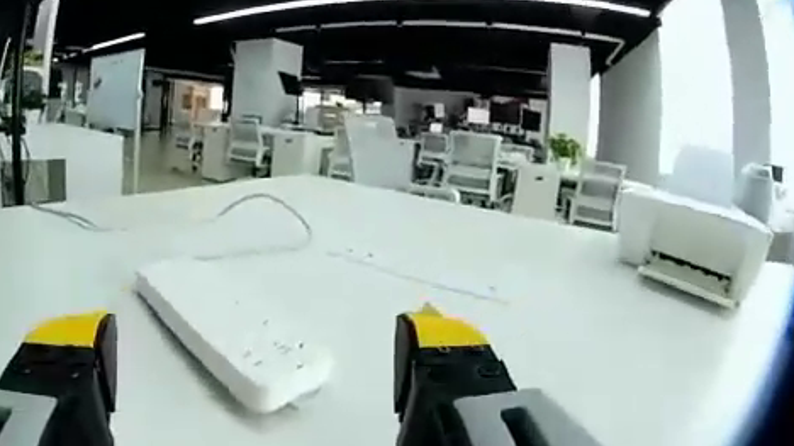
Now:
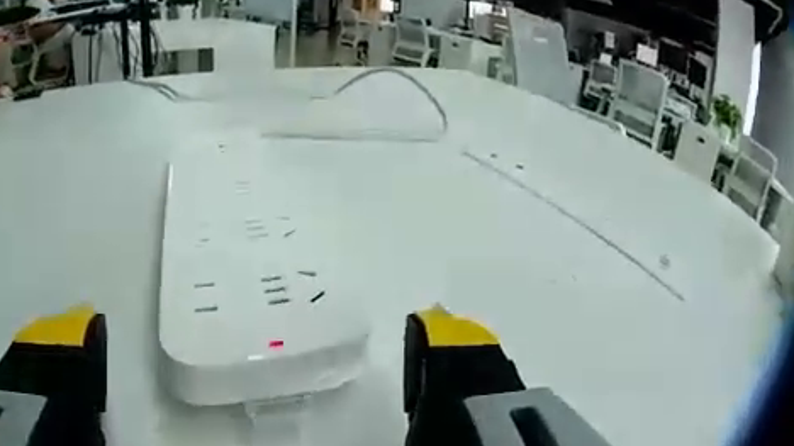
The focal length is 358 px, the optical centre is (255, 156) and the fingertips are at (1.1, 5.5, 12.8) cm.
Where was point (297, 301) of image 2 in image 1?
[294, 348]
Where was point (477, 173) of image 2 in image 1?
[343, 267]
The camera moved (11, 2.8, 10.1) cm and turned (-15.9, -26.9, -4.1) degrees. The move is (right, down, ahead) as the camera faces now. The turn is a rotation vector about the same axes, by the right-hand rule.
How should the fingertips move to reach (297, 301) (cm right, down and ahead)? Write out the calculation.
Match in image 1: (294, 348)
Lens distortion: noticeable, but triangulation still works here
With the camera's turn undone = (294, 348) rotated by (15.9, 26.9, 4.1) degrees = (461, 261)
Shift in x = 461 − 297 = 164 px
Pixels from centre = 461 − 255 = 206 px
Depth = (focal length × move right − pixels from centre × move ahead) / shift = (358 × 11 − 206 × 10.1) / 164 = (3938 − 2080.6) / 164 = 1857.4 / 164 = 11.3 cm
Right of the camera ≈ 1.4 cm
Down from the camera ≈ 4.9 cm
Offset = (right, down, depth) − fingertips = (1.4, 4.9, 11.3) − (1.1, 5.5, 12.8) = (0.3, -0.6, -1.5) cm
If I closed now, would that point be between the fingertips? yes
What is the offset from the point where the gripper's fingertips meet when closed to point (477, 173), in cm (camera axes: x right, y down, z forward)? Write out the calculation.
Match in image 1: (343, 267)
Lens distortion: too large to triangulate
Depth by eye ≈ 29.2 cm
Right of the camera ≈ 21.0 cm
Down from the camera ≈ 1.6 cm
Offset = (right, down, depth) − fingertips = (21.0, 1.6, 29.2) − (1.1, 5.5, 12.8) = (19.9, -3.9, 16.4) cm
If I closed now, would that point be between the fingertips? no
